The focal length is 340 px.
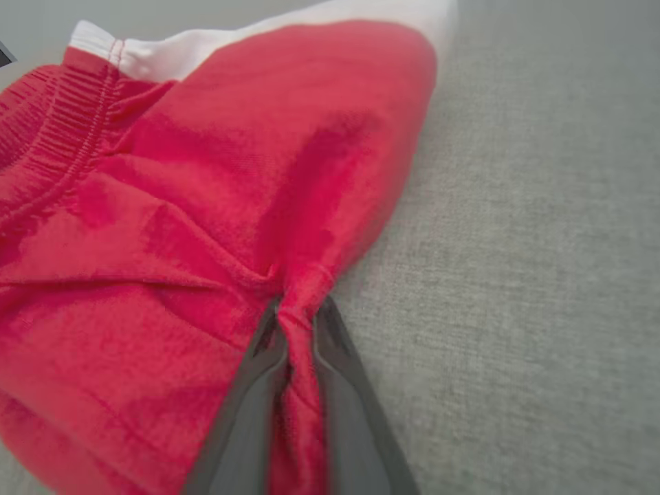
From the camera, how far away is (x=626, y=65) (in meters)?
0.13

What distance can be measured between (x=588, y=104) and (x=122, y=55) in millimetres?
166

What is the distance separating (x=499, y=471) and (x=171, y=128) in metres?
0.13

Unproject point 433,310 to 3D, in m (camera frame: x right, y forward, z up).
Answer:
(0.027, 0.090, -0.017)

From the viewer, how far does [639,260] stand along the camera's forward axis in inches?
3.45

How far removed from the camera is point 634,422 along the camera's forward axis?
0.229 feet

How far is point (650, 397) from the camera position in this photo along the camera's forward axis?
0.234 ft

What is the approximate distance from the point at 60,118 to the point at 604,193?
0.594 feet

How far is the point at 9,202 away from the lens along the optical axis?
4.40 inches

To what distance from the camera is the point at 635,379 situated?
0.242ft

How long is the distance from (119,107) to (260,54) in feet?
0.20

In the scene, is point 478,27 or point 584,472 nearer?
point 584,472

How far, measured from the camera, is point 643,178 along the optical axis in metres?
0.10

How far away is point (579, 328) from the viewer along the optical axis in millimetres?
81

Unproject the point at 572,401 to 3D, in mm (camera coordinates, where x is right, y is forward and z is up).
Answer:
(52, 74, -33)

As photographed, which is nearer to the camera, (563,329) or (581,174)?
(563,329)

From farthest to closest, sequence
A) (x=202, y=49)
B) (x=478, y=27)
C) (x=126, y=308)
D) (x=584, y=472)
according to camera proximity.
(x=478, y=27) → (x=202, y=49) → (x=126, y=308) → (x=584, y=472)

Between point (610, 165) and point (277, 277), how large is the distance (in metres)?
0.10

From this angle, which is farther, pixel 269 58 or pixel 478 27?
pixel 478 27

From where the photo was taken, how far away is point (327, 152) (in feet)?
0.32

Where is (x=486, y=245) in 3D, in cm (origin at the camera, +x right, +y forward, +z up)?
(4.2, 9.8, 0.0)

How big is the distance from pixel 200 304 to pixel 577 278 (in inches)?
3.93

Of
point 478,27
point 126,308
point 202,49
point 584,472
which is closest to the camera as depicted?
point 584,472
